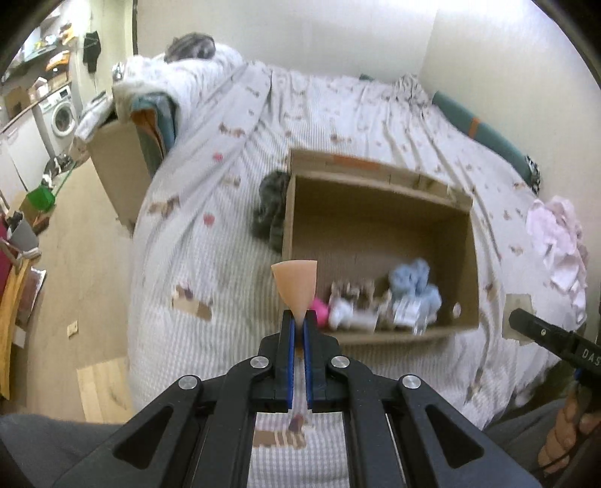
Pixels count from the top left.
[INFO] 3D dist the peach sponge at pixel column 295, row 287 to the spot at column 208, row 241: 285 mm
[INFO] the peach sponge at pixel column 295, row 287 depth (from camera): 116 mm
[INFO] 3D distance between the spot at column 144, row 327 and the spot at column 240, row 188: 314 mm
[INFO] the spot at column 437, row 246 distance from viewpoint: 365 mm
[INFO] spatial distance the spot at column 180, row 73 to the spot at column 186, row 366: 700 mm
